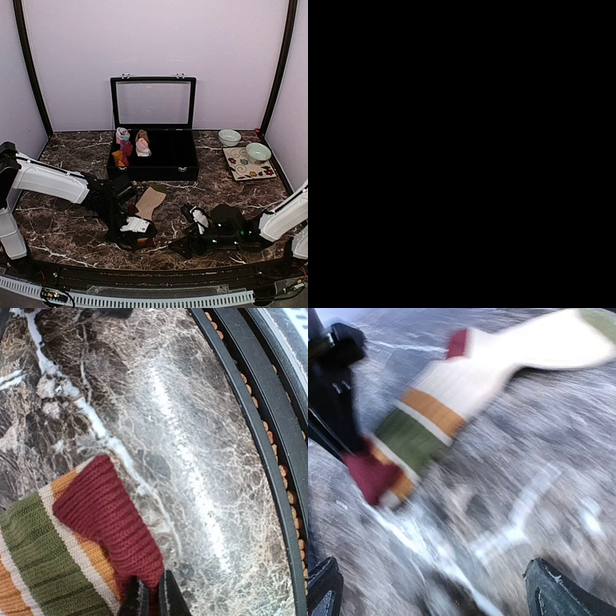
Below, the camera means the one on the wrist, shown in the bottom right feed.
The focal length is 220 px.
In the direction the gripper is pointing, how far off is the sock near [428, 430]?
approximately 0.101 m

